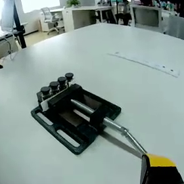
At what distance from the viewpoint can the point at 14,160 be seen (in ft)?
0.649

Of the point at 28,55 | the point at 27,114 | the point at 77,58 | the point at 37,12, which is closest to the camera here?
the point at 27,114

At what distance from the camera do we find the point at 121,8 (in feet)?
11.287

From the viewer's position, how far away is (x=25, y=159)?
0.203 metres

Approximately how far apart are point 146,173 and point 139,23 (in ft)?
7.183

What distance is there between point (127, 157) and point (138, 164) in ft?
0.079

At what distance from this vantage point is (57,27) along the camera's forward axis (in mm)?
3882

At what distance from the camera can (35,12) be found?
3.886 m

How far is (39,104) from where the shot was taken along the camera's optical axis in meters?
0.292

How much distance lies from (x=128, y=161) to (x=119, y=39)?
0.618 metres

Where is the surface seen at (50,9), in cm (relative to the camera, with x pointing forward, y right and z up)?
(422.1, -131.8, 297.9)

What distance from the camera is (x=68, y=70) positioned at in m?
0.446

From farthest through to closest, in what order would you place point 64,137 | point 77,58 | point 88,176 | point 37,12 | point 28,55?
point 37,12
point 28,55
point 77,58
point 64,137
point 88,176

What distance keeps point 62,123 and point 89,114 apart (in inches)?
2.22

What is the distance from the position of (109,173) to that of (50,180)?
92mm

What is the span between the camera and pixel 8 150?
0.698ft

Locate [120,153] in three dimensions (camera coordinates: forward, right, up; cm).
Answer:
(21.9, 5.3, -10.3)

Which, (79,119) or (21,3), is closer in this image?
(79,119)

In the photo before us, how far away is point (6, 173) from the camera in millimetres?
175

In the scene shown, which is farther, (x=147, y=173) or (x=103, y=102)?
(x=103, y=102)

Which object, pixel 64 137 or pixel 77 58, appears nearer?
pixel 64 137

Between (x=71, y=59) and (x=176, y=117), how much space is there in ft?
1.320

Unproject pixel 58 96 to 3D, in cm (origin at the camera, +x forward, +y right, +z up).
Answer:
(27.3, -6.6, -0.9)
